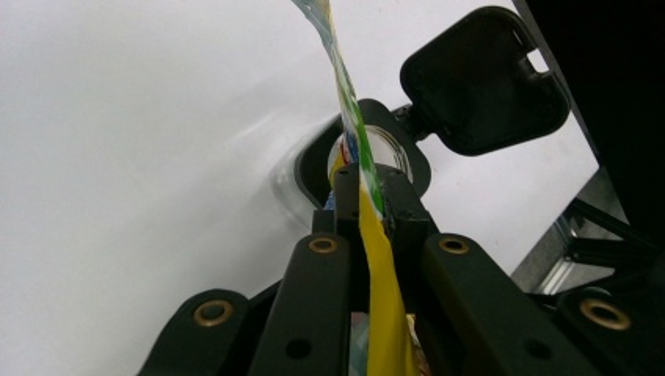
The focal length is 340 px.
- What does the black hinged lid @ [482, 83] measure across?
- 8.0 centimetres.
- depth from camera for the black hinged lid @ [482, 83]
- 17.5 centimetres.
